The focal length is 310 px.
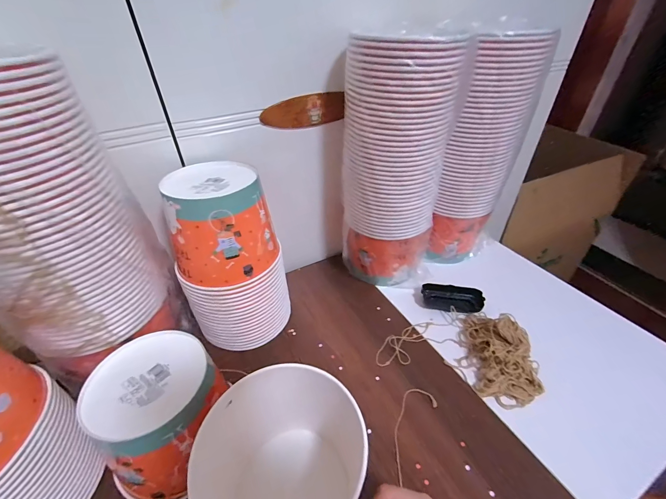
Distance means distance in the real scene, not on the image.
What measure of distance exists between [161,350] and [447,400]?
0.397 m

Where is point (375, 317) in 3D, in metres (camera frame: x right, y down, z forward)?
(0.078, 0.125, 0.576)

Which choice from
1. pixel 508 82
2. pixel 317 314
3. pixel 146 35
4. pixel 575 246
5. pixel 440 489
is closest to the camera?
pixel 440 489

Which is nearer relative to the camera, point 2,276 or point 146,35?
point 2,276

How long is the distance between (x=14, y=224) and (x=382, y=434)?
0.467 m

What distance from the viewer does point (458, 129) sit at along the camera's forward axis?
1.643 feet

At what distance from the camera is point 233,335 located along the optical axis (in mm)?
514

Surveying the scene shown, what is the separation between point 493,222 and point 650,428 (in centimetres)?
65.9

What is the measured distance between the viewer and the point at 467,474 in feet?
1.268

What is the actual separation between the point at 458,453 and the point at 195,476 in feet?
1.037

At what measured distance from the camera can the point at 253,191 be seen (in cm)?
42.5

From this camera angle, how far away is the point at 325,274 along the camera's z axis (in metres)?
0.672

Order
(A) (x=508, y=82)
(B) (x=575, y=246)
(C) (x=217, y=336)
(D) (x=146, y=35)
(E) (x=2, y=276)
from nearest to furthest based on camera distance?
(E) (x=2, y=276), (A) (x=508, y=82), (C) (x=217, y=336), (D) (x=146, y=35), (B) (x=575, y=246)

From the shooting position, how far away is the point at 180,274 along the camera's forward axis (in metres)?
0.462

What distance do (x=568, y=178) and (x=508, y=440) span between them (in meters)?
1.290

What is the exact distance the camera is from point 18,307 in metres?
0.314

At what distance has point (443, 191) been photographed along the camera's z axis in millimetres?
566

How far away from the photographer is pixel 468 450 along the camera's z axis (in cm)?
40.6

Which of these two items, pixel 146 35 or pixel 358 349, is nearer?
pixel 358 349

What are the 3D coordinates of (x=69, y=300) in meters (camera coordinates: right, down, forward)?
(-0.283, 0.055, 0.337)

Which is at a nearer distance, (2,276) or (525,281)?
(2,276)

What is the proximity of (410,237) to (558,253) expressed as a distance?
1265 millimetres

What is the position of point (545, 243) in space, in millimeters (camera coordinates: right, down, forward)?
(980, -28, 1443)
